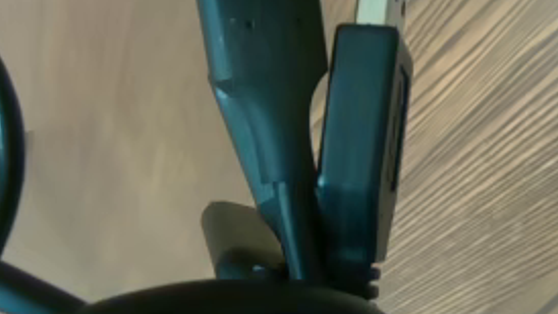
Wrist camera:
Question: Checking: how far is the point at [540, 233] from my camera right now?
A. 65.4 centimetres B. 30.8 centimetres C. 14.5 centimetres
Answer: B. 30.8 centimetres

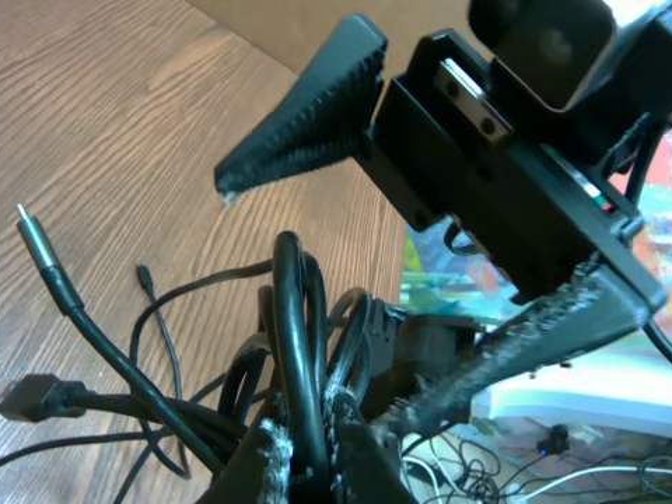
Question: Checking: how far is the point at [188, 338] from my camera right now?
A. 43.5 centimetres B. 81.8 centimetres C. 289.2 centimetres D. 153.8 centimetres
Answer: A. 43.5 centimetres

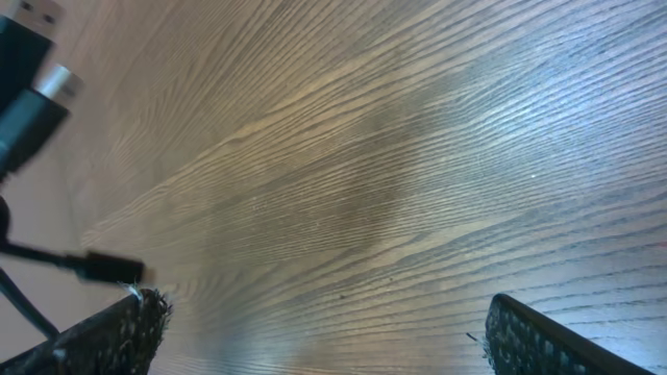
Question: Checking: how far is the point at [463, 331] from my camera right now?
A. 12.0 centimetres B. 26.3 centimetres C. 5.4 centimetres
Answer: B. 26.3 centimetres

